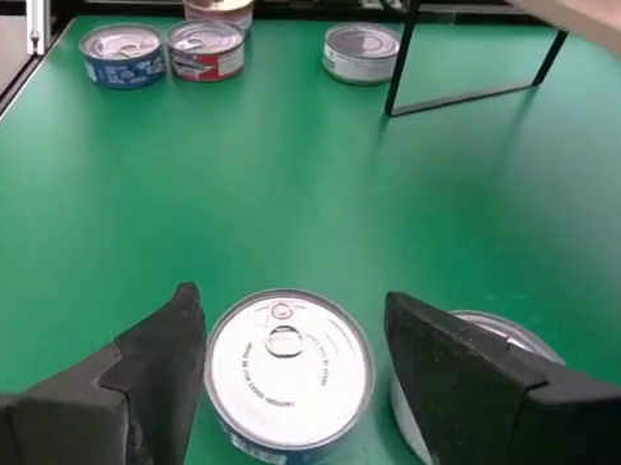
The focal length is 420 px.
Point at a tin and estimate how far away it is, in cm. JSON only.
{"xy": [290, 373], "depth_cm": 21.2}
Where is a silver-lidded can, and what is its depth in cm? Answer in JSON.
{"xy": [360, 43], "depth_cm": 46.7}
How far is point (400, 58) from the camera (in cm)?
38.2
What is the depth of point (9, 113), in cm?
42.1
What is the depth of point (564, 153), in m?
0.386
